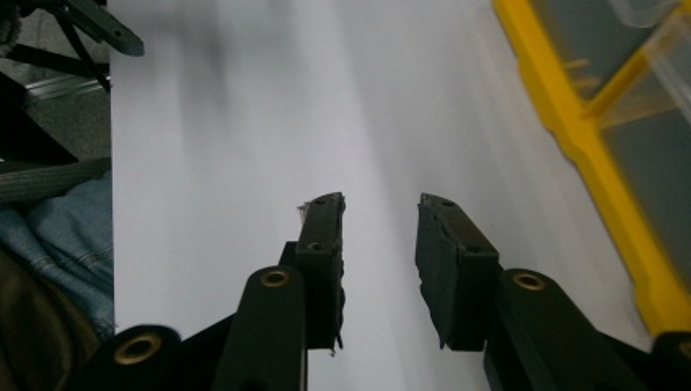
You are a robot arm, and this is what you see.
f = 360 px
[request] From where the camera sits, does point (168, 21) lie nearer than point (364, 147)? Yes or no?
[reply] no
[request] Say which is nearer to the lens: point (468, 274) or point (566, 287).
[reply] point (468, 274)
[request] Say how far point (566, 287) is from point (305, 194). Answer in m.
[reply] around 0.175m
